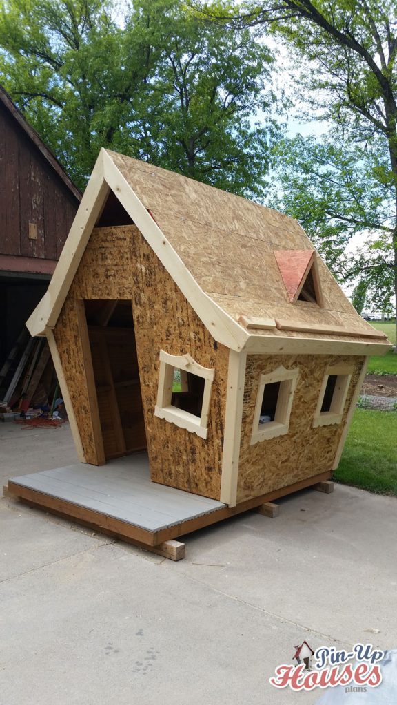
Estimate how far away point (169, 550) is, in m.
4.609
